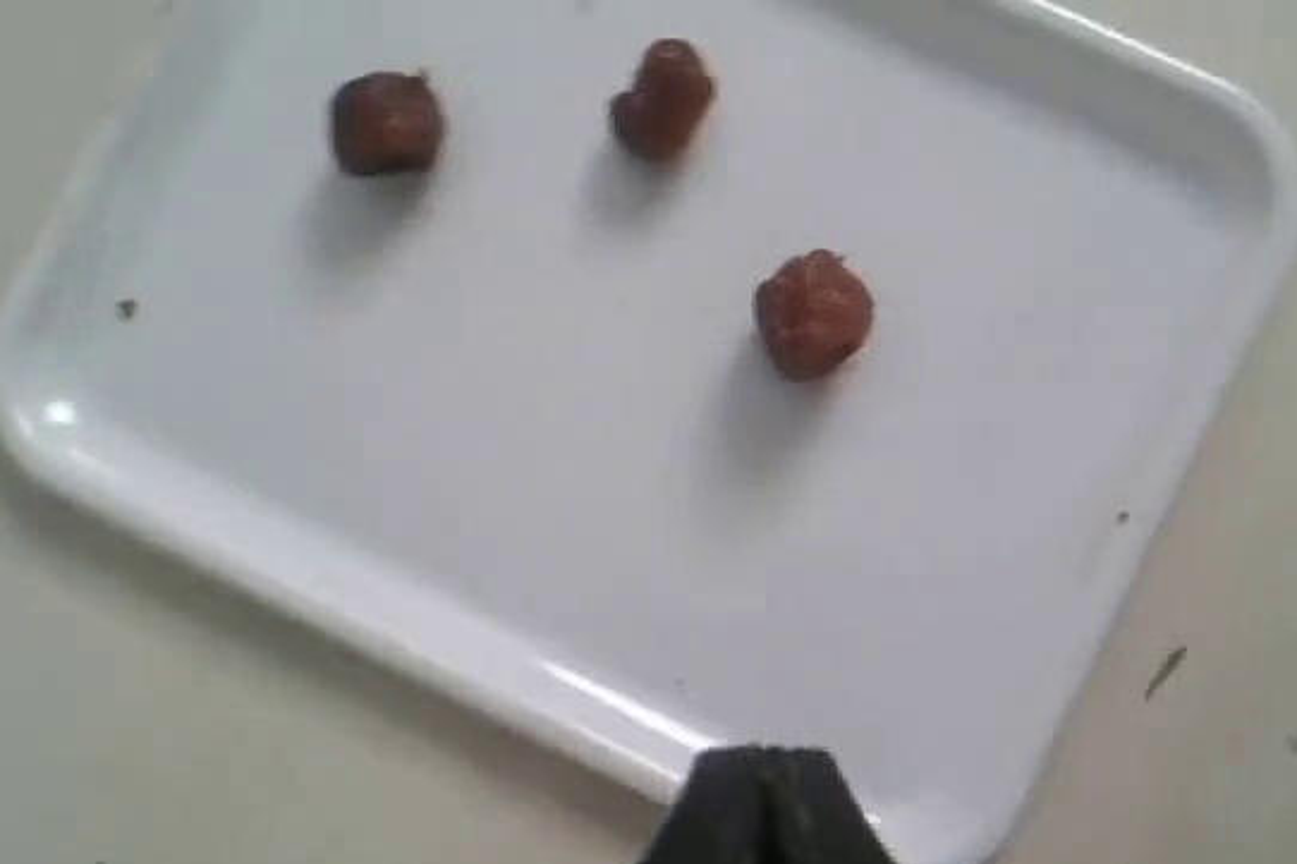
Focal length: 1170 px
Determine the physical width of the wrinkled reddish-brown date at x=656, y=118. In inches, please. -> 0.6 in, roughly.
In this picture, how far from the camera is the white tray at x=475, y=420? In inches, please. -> That's 10.8 in.
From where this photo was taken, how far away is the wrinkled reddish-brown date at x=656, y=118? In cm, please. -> It's roughly 25.9 cm from the lens.
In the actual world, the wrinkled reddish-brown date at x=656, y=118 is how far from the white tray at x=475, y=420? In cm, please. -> Around 8.0 cm, point to point.
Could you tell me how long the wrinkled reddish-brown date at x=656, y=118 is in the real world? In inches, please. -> It measures roughly 1.0 in.
